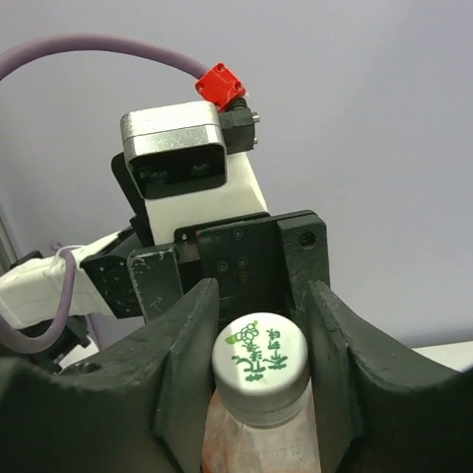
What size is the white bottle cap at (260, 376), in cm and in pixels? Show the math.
True size ~ 3.3 cm
Edges: (256, 313), (264, 425)
Apparent size = sqrt((264 - 256)**2 + (425 - 313)**2) = 112 px
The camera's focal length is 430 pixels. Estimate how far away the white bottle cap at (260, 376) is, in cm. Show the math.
Distance from the camera = focal length * true size / apparent size = 430 * 3.3 / 112 = 12.7 cm
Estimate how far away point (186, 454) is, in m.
0.104
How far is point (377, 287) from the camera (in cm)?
78.3
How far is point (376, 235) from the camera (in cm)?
72.4
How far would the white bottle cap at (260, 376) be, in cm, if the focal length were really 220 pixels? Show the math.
Distance from the camera = focal length * true size / apparent size = 220 * 3.3 / 112 = 6.5 cm
